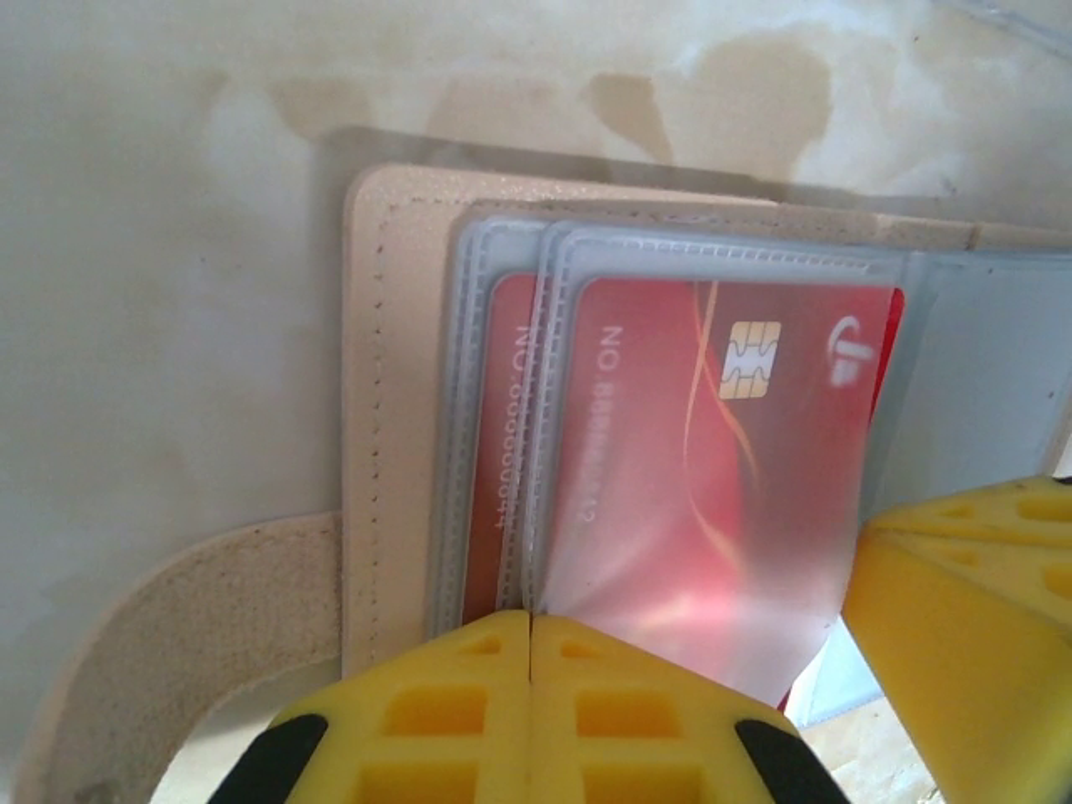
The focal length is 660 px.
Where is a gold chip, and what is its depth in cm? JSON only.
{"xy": [752, 359], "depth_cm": 9.3}
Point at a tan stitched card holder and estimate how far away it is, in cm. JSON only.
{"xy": [394, 419], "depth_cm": 7.9}
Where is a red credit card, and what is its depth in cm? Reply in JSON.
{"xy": [704, 453], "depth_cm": 9.4}
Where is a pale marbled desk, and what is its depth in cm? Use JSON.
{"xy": [168, 252], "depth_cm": 6.6}
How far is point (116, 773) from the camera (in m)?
0.064
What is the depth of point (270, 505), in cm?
7.9
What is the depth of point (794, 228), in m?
0.096
